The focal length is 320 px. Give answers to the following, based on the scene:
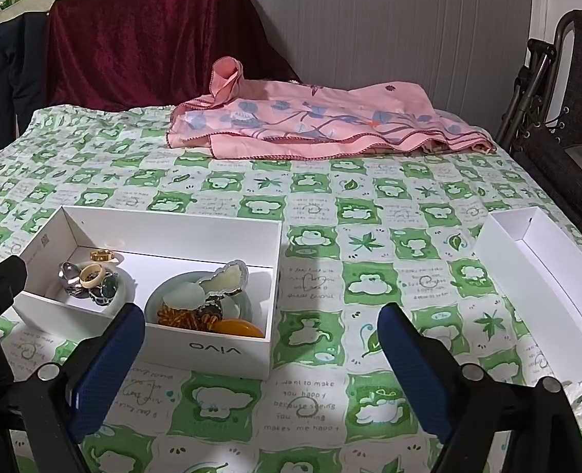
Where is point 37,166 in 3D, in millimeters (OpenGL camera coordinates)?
(-379, 104, -355)

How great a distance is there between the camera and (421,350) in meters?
0.08

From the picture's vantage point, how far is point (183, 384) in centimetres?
16.0

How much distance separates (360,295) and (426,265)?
72 millimetres

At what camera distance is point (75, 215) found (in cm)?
21.5

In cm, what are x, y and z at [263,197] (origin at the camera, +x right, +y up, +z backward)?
(-2.8, 3.9, -31.4)

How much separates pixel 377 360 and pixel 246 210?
183 millimetres

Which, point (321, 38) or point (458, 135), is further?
point (321, 38)

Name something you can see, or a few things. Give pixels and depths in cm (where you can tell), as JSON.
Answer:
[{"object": "pale green dish", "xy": [241, 302], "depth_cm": 19.6}, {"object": "empty white box lid", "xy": [556, 292]}, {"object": "green-and-white checked cloth", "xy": [315, 426], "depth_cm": 14.7}, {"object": "open white box", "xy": [212, 352], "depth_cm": 15.0}]

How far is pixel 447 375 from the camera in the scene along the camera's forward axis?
2.76 inches

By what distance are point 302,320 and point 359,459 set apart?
0.10 m

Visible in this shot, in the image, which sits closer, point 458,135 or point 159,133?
point 159,133

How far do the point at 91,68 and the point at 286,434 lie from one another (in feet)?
2.30

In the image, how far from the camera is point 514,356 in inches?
6.98

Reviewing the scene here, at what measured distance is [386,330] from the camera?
0.337 ft

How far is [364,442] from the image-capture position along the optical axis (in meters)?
0.14

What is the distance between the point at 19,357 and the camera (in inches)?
5.69

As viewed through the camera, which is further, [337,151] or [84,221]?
[337,151]
